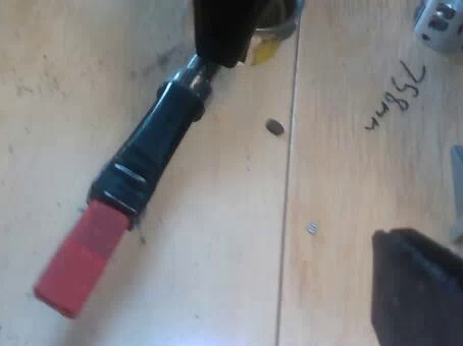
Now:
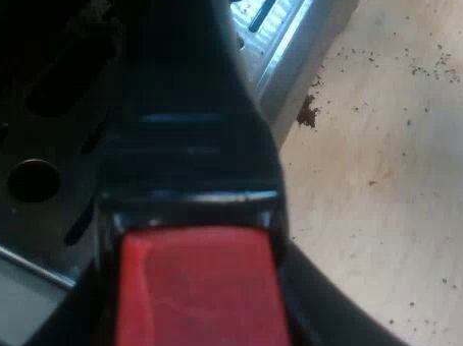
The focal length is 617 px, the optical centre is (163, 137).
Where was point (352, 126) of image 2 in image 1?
out of view
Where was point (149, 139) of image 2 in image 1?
moved
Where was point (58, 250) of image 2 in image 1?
out of view
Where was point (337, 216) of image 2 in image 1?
out of view
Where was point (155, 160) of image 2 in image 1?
moved
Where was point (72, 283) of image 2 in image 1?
on the gripper
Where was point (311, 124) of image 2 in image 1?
out of view
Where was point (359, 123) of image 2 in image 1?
out of view
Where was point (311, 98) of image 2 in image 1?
out of view
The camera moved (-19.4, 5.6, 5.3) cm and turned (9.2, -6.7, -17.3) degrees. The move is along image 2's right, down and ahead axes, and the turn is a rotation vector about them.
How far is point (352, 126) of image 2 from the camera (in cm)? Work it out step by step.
Same point in image 1: out of view, so can't triangulate
Estimated depth ≈ 33.8 cm
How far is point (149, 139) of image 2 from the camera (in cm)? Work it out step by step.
Same point in image 1: it moved, so can't triangulate
Estimated depth ≈ 8.7 cm
